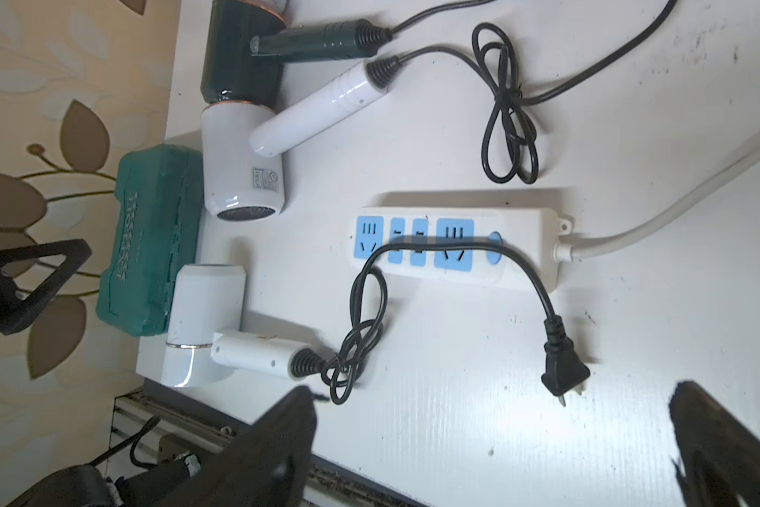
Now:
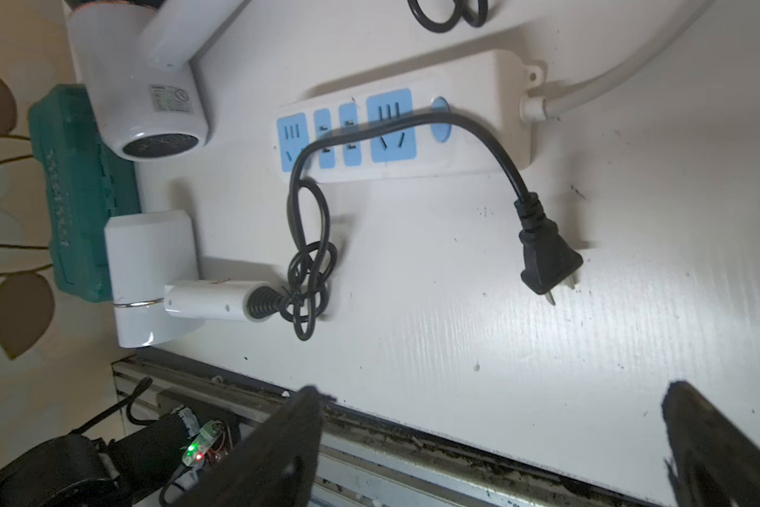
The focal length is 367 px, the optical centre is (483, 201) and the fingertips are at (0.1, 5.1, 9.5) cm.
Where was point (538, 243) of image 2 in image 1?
[559, 355]
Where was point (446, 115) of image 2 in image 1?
[499, 247]
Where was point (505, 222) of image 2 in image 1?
[530, 330]
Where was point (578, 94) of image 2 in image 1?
[598, 248]
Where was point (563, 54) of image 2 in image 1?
[588, 215]
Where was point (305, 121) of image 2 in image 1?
[383, 223]
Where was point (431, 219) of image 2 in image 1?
[469, 317]
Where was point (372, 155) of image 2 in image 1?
[434, 262]
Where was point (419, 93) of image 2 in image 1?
[480, 225]
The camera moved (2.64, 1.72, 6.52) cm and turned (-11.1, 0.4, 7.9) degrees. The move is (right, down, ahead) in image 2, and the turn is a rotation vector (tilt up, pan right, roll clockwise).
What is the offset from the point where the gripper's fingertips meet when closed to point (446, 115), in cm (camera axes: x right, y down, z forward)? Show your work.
Match in image 1: (499, 247)
Lens distortion: small, but non-square pixels can throw off triangulation
Depth ~ 17.1 cm
Right of the camera ~ -1.7 cm
Down from the camera ~ -3.8 cm
From the fingertips = (right, down, depth) - fingertips = (-1.7, -3.8, 17.1) - (0.1, 5.1, 9.5) = (-1.8, -8.9, 7.6) cm
Between the fingers? no
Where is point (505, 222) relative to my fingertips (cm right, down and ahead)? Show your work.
Match in image 1: (530, 330)
Lens distortion: small
Corrected for the turn = (530, 330) rotated by (11.1, -0.4, -7.9) degrees = (537, 247)
Parallax in x = 537 - 505 = 32 px
Pixels from centre = 537 - 483 = 54 px
Depth = (focal length * move right - pixels from centre * move ahead) / parallax = (367 * 2.64 - 54 * 6.52) / 32 = (968.88 - 352.08) / 32 = 616.8 / 32 = 19.3 cm
Right of the camera = (x - centre x) * depth / focal length = (505 - 483) * 19.3 / 367 = 1.2 cm
Down from the camera = (y - centre y) * depth / focal length = (222 - 201) * 19.3 / 367 = 1.1 cm
From the fingertips = (right, down, depth) - fingertips = (1.2, 1.1, 19.3) - (0.1, 5.1, 9.5) = (1.1, -4.0, 9.8) cm
Between the fingers? no
